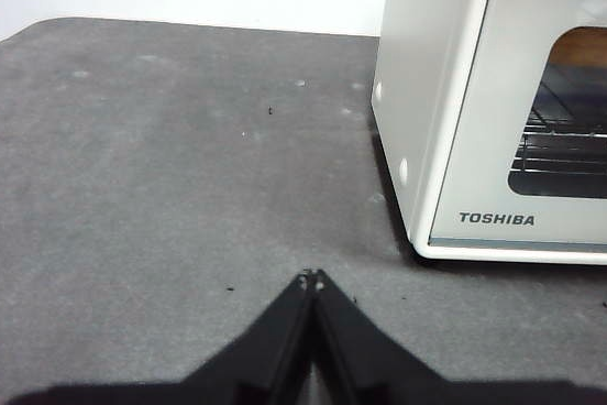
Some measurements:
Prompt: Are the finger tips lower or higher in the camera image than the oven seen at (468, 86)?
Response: Lower

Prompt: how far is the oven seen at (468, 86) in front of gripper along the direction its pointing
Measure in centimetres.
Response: Around 12 cm

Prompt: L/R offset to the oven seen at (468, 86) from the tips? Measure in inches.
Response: Right 3 in

